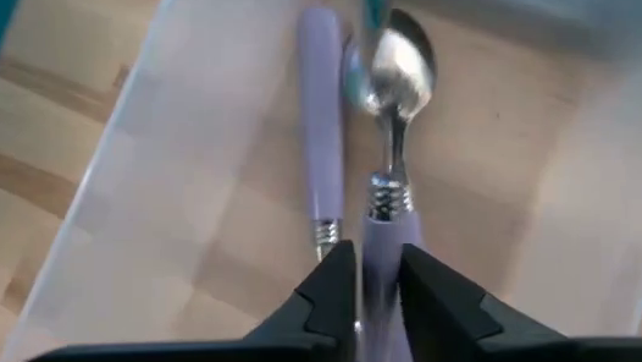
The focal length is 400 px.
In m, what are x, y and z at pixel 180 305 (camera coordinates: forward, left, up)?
(0.160, 0.056, -0.049)

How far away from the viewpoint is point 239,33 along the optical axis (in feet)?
0.554

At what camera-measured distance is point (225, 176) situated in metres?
0.163

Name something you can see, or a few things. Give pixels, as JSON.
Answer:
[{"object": "lavender spoon", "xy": [386, 219]}]

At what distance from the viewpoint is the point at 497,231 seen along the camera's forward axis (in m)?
0.141

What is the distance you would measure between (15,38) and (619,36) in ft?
0.838

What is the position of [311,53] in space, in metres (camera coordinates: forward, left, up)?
(0.160, 0.003, 0.051)

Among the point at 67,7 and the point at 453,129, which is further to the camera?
the point at 67,7

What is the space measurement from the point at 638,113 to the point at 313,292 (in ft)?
0.466

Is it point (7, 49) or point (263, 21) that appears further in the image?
point (7, 49)

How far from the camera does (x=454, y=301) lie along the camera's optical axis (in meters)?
0.069

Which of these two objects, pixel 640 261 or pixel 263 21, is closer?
pixel 640 261

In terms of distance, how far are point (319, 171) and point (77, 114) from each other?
4.42 inches

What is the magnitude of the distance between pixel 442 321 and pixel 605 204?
0.106m

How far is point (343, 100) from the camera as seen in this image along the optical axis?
0.157 metres

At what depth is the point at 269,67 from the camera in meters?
0.165

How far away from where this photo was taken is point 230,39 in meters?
0.169

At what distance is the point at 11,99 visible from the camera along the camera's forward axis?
0.186 m
